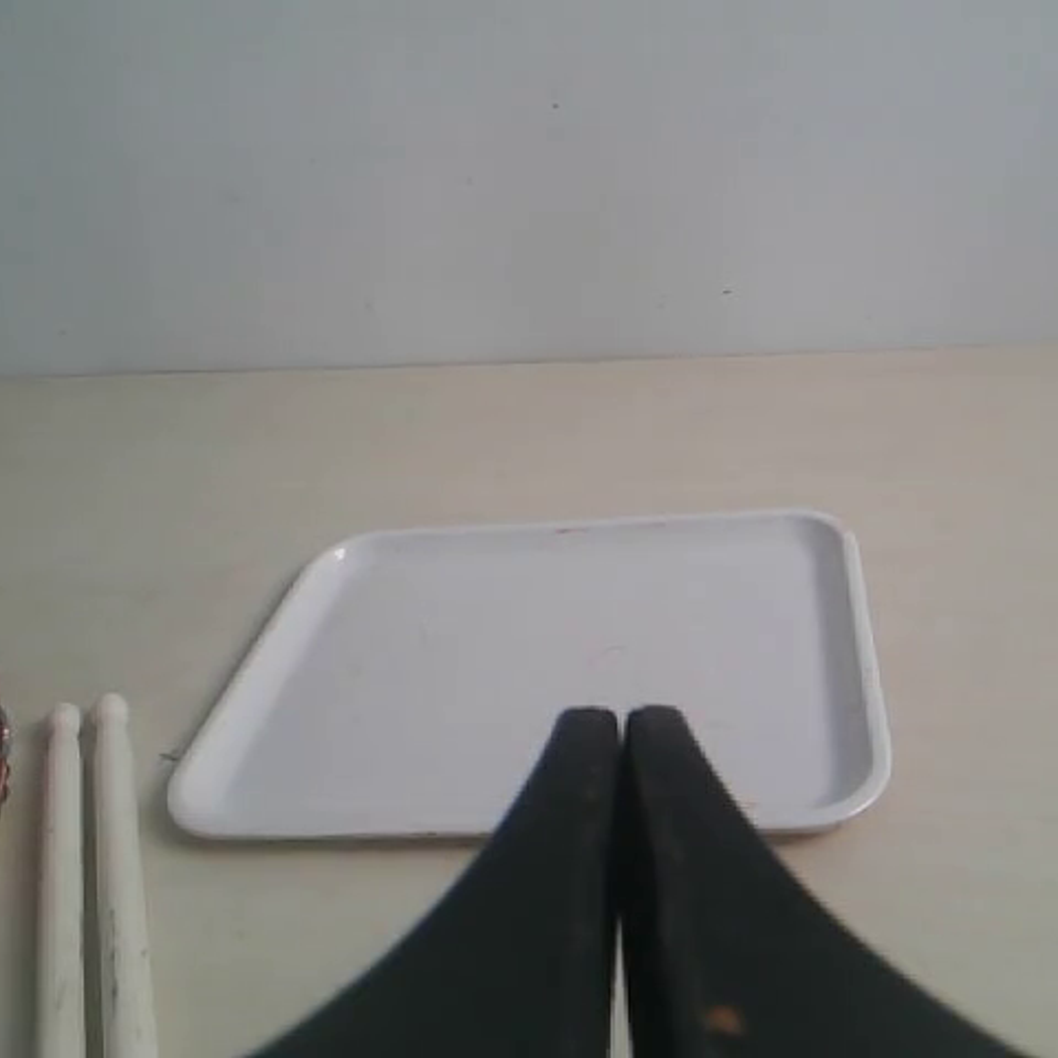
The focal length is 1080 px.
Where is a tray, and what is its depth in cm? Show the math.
Position in the image: (400, 693)
Edges: (233, 679), (876, 670)
Size in pixels = sqrt((876 - 233)^2 + (679 - 670)^2) = 643 px
True size: about 26.2 cm
Depth = focal length * true size / size in pixels = 1080 * 26.2 / 643 = 44.0 cm
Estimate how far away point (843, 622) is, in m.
0.442
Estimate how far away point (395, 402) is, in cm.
71.1
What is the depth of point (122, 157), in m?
0.726
